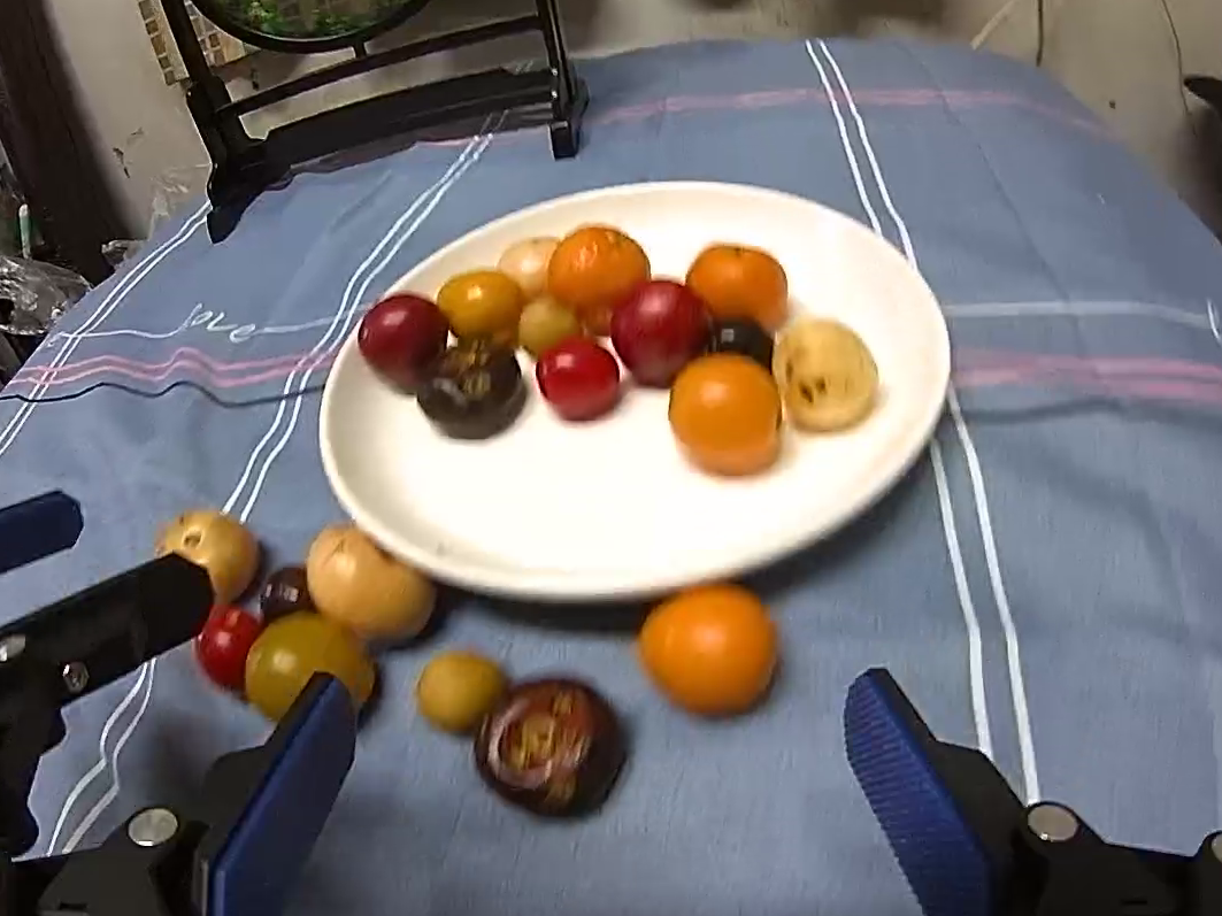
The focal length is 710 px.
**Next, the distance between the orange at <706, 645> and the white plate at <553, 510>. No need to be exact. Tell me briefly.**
Close to 4 inches.

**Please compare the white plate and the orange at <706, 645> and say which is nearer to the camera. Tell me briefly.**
Looks like the orange.

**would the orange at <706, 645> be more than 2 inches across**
Nope.

